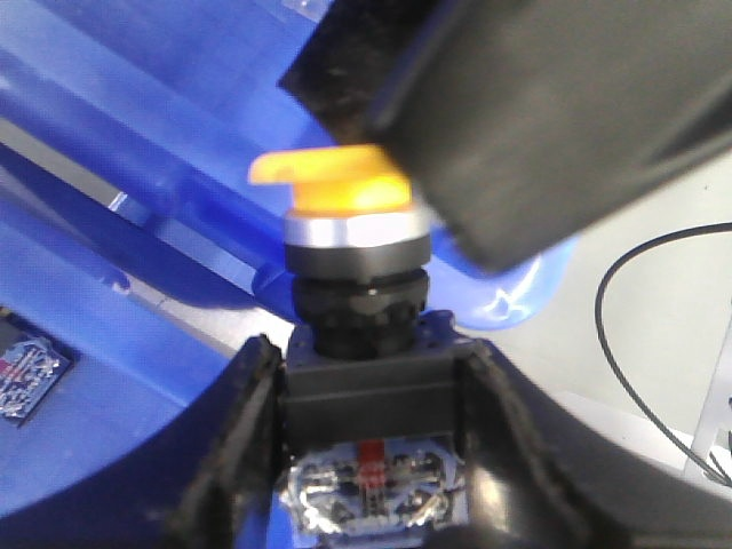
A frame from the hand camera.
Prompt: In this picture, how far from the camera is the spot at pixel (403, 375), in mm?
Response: Estimated at 107 mm.

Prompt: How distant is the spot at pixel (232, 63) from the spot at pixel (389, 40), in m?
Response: Straight line: 0.232 m.

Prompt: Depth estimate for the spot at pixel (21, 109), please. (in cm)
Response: Its depth is about 15.4 cm.

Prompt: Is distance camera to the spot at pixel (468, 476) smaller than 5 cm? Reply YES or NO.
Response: NO

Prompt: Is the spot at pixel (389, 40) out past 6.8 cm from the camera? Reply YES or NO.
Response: YES

